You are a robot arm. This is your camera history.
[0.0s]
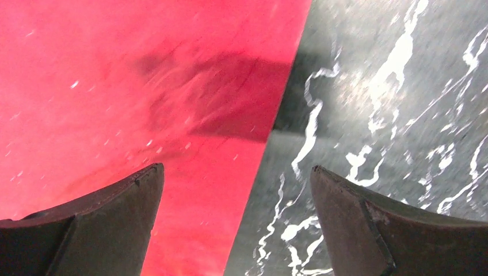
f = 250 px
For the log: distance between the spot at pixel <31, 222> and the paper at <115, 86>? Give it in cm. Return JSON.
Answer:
{"result_cm": 12.8}
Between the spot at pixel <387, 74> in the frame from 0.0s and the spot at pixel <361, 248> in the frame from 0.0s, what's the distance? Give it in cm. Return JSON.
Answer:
{"result_cm": 10.2}
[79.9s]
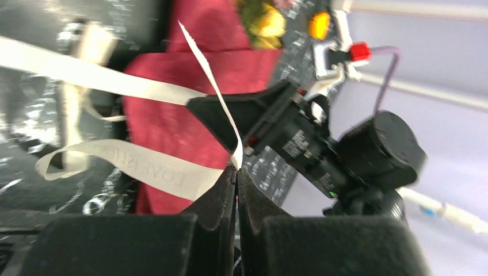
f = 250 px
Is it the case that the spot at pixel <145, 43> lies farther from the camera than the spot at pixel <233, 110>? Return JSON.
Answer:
{"result": true}
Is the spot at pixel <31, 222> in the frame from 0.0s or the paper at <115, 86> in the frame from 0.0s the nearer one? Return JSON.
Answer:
{"result": "spot at pixel <31, 222> in the frame from 0.0s"}
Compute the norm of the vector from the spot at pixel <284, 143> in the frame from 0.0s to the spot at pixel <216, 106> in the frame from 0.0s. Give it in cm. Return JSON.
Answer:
{"result_cm": 5.4}
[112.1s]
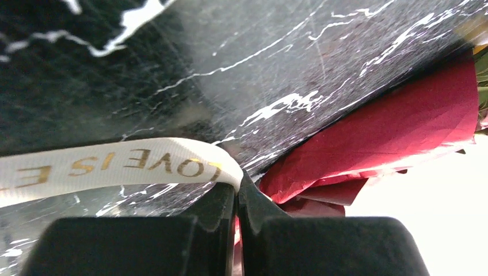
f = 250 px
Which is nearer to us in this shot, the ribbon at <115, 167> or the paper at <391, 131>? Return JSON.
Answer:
{"result": "ribbon"}
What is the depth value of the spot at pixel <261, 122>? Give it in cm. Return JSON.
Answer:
{"result_cm": 11.9}
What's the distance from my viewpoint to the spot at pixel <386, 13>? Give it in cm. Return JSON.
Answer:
{"result_cm": 8.1}
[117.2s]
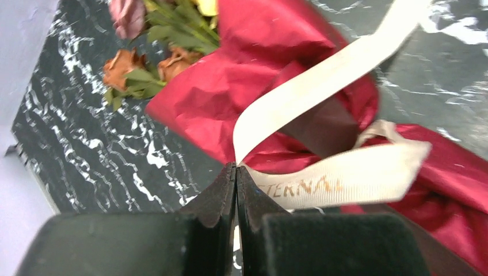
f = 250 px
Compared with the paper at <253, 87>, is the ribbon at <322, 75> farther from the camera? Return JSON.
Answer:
{"result": false}
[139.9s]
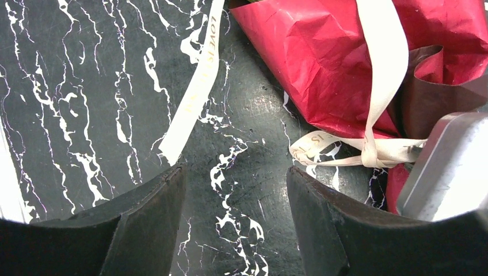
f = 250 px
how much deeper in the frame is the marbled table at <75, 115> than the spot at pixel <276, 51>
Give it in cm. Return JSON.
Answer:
{"result_cm": 9.0}
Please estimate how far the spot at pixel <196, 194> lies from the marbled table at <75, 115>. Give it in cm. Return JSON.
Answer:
{"result_cm": 17.6}
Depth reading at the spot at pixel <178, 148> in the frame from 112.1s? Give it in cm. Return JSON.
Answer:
{"result_cm": 8.7}
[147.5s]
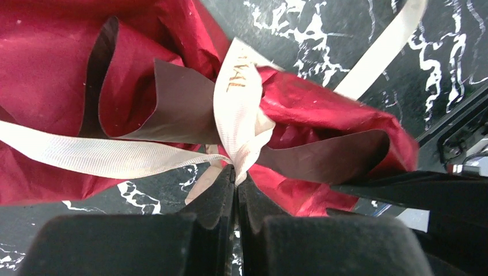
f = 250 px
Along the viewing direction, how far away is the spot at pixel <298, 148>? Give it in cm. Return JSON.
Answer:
{"result_cm": 16.3}
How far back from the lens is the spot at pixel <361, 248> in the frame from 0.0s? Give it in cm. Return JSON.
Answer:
{"result_cm": 8.9}
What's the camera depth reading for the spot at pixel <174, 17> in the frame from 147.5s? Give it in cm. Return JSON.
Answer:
{"result_cm": 16.9}
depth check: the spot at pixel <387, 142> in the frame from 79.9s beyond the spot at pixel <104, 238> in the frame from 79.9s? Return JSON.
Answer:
{"result": true}
